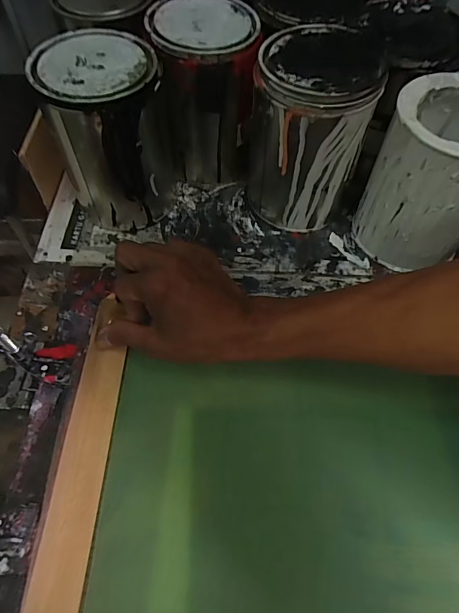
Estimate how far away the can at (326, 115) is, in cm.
40.3
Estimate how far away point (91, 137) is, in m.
0.35
